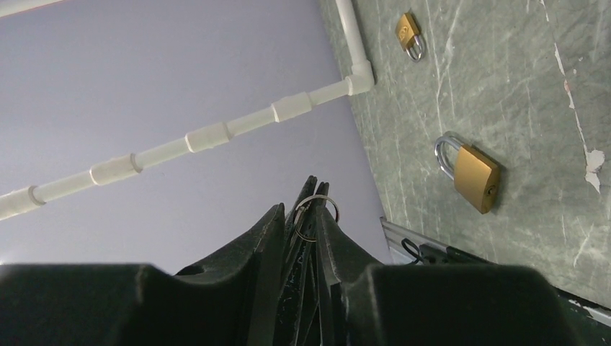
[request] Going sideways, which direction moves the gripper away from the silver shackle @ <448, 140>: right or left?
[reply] left
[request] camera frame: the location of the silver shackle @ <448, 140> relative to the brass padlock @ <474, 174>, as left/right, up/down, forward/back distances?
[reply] 1.2 cm left, then 4.2 cm up, then 3.8 cm forward
